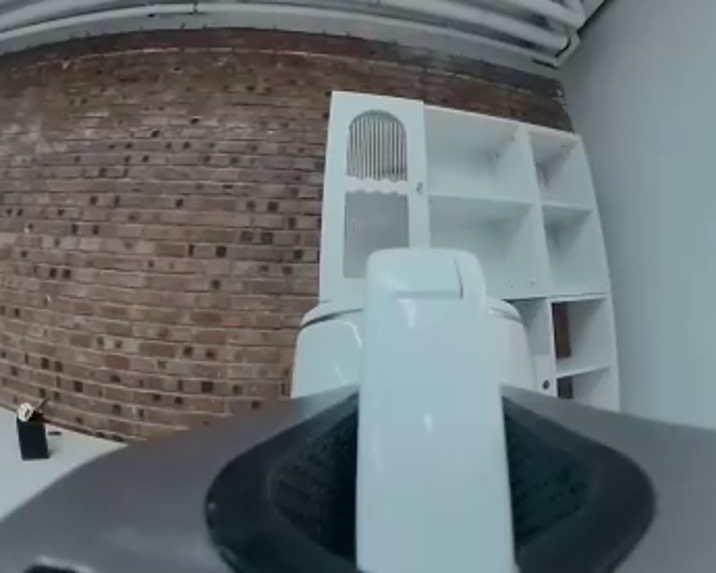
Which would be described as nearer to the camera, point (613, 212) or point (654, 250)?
point (654, 250)

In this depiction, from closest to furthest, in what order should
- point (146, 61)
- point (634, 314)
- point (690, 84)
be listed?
point (690, 84) < point (634, 314) < point (146, 61)

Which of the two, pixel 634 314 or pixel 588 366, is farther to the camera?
pixel 634 314

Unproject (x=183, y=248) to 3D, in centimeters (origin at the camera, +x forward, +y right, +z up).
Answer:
(115.9, -67.0, 12.6)

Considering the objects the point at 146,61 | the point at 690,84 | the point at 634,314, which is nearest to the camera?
the point at 690,84

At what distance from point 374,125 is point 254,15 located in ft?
3.597

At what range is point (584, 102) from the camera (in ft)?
4.140

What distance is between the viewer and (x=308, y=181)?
48.23 inches

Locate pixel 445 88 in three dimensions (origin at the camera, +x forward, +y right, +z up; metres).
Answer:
(1.337, 0.420, 1.006)

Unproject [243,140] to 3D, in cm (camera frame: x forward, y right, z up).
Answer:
(122.1, -50.2, 59.5)

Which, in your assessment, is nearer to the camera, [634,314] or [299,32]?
[634,314]

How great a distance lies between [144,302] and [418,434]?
52.53 inches

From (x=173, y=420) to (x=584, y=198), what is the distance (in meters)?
1.788

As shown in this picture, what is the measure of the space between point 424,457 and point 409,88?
1.617m

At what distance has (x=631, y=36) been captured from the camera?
836 mm

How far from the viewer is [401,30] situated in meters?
1.248

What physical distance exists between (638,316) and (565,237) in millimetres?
526

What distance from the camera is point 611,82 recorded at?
104.4 cm

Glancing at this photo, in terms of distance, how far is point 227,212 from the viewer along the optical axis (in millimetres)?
1186

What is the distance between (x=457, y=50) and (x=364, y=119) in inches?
41.15

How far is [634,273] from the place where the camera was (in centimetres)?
109.8

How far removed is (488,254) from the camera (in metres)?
1.179

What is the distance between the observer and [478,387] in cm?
8.0
